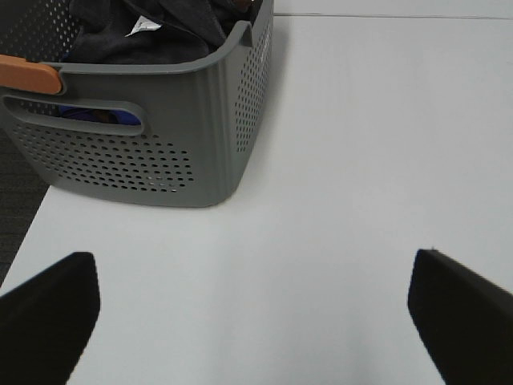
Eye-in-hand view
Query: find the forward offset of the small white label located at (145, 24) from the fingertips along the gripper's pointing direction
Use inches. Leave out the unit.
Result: 15.1
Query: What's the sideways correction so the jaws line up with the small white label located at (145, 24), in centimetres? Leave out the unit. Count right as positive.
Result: -11.9
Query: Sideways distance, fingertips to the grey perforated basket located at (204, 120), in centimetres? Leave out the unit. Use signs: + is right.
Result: -3.8
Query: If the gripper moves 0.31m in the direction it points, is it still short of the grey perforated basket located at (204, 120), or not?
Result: Nope.
